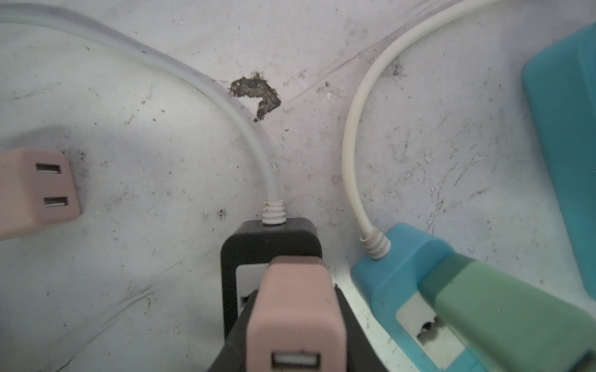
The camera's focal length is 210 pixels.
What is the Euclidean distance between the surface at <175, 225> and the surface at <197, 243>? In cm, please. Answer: It comes to 1.7cm.
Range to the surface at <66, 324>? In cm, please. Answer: The depth is 13.0cm.
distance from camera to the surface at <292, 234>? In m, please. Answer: It's 0.099m away.
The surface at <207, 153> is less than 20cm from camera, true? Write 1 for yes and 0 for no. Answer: 1
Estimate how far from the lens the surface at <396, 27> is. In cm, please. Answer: I'd estimate 13.2cm.
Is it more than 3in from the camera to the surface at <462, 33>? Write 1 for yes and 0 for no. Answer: 1
